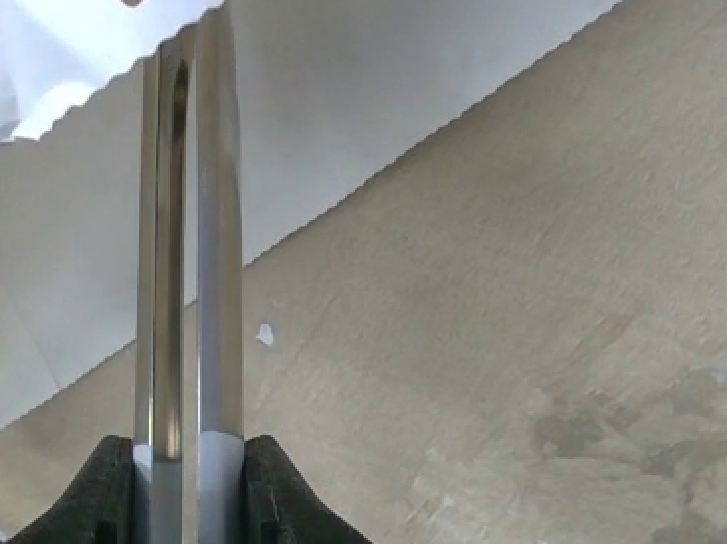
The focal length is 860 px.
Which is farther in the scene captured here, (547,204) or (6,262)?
(6,262)

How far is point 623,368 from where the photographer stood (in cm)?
21.9

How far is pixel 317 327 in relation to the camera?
0.23 metres

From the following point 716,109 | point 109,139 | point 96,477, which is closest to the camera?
point 96,477

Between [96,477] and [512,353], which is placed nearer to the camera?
[96,477]

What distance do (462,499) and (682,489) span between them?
5.2 cm

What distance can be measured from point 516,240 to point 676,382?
0.05 metres

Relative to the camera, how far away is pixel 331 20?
0.730 ft

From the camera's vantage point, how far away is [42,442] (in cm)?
24.3

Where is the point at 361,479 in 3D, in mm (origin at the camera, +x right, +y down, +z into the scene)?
(-1, 56, 231)

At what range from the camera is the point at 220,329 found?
0.412 ft

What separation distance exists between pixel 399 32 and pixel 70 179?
96mm

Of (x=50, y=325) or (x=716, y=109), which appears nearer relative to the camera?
(x=716, y=109)

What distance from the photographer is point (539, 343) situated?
0.22 meters

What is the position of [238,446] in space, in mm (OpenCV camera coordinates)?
(-18, 25, 122)

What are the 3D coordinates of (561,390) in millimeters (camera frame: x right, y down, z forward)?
(47, 30, 221)

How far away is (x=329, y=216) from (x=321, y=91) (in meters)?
0.03

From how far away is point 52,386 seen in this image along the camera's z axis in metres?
0.24

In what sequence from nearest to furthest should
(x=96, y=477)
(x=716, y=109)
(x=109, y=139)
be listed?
(x=96, y=477), (x=716, y=109), (x=109, y=139)

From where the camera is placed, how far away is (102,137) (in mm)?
232

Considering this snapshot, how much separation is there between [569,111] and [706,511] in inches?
4.00

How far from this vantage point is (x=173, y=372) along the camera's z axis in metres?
0.12

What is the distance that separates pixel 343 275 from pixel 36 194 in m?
0.09
